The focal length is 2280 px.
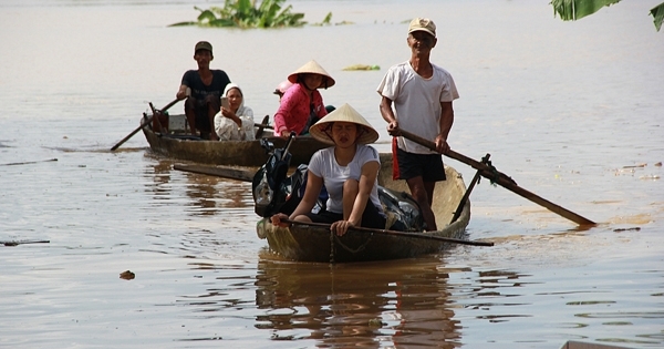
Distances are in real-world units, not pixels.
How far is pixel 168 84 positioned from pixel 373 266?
29.0 m

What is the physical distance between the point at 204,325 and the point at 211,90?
13.2 meters

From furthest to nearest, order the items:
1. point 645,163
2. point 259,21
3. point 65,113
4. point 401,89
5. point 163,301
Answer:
point 259,21 → point 65,113 → point 645,163 → point 401,89 → point 163,301

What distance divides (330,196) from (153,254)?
5.56ft

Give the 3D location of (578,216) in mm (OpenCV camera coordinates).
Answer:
(1715, 293, 15875)

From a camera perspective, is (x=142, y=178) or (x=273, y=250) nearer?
(x=273, y=250)

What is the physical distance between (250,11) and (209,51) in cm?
5025

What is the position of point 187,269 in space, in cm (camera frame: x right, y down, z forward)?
(-86, 57, 1365)

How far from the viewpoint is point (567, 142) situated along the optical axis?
25031 millimetres

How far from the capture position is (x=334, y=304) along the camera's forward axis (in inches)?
464

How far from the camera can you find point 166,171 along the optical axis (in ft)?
75.2

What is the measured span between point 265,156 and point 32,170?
8.01ft

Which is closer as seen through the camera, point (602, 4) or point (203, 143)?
point (602, 4)

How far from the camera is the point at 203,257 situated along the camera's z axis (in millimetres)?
14359

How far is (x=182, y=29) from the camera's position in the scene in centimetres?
7475

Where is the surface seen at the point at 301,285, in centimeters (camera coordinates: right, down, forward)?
(-17, 62, 1276)

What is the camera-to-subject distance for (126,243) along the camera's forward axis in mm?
15391

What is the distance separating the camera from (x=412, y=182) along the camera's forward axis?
576 inches

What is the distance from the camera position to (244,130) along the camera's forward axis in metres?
22.6

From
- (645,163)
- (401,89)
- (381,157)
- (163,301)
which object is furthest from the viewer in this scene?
(645,163)

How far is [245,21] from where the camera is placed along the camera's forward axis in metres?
74.1

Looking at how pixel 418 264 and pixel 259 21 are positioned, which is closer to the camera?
pixel 418 264

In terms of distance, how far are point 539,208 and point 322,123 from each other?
16.1ft
